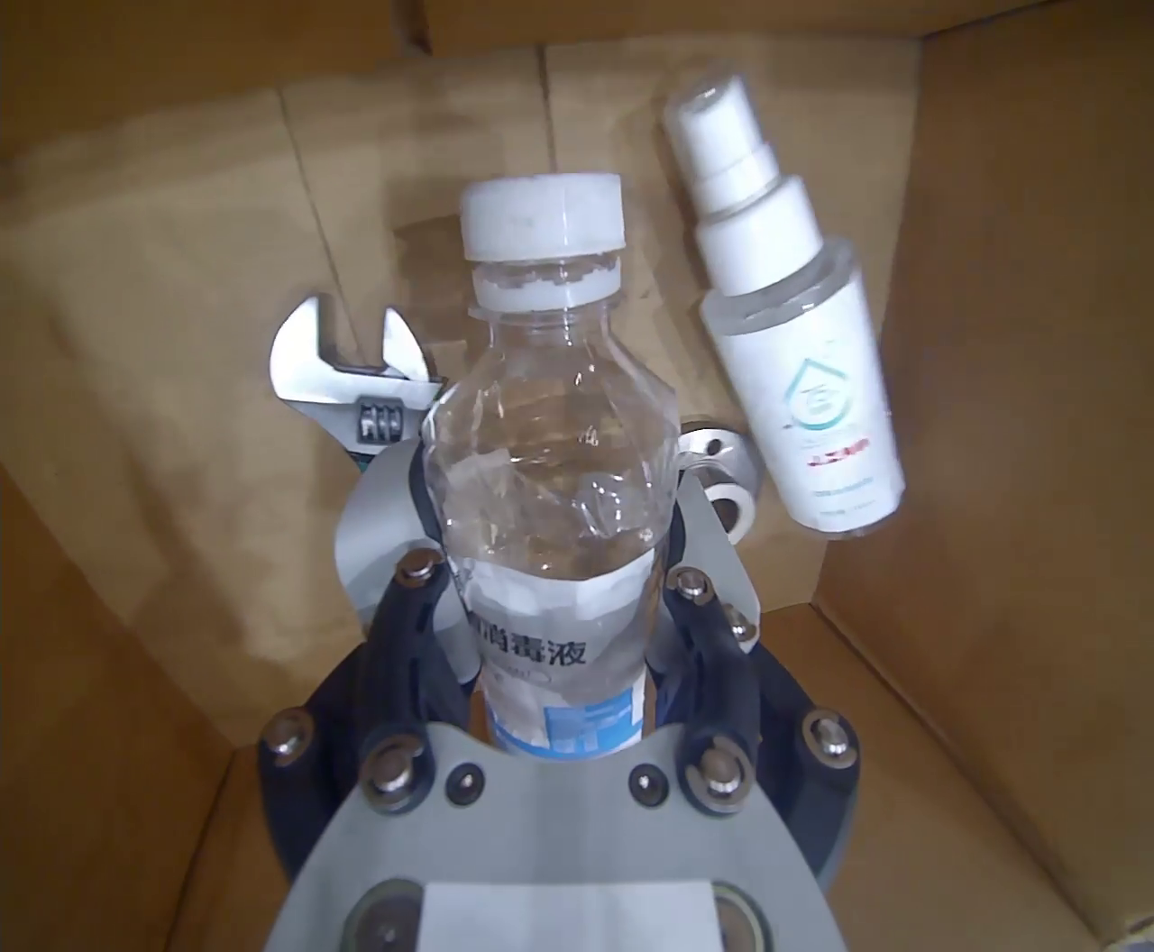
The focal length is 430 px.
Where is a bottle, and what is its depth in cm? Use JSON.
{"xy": [551, 471], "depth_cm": 8.9}
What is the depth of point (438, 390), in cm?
12.9
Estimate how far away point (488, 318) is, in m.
0.093
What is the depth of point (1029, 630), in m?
0.118
